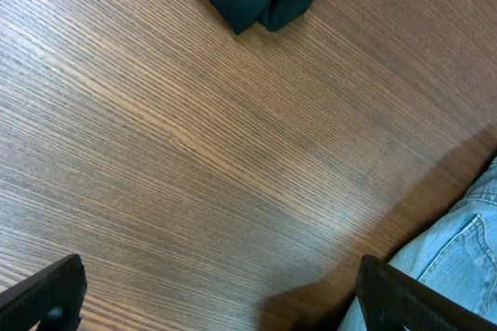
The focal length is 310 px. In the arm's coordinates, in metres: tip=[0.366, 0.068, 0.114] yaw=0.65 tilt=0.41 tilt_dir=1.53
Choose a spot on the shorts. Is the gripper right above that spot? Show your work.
Shorts: pixel (476, 238)
Spot straight below the gripper: (174, 184)
Offset right in the picture ≈ 0.272 m
Offset up in the picture ≈ -0.060 m
Picture right, in the arm's axes = (cos(yaw), sin(yaw)) = (cos(0.65), sin(0.65)) = (0.796, 0.605)
Picture up, in the arm's axes = (-sin(yaw), cos(yaw)) = (-0.605, 0.796)
Move = offset right × picture right + offset up × picture up = 0.272 × (0.796, 0.605) + (-0.060) × (-0.605, 0.796) = (0.253, 0.117) m
New position = tip + move = (0.366, 0.068) + (0.253, 0.117) = (0.619, 0.185) m
Distance to move = √(0.253² + 0.117²) = 0.279 m
Lined up (within 0.02 m)? 0.279 ≥ 0.02, so no
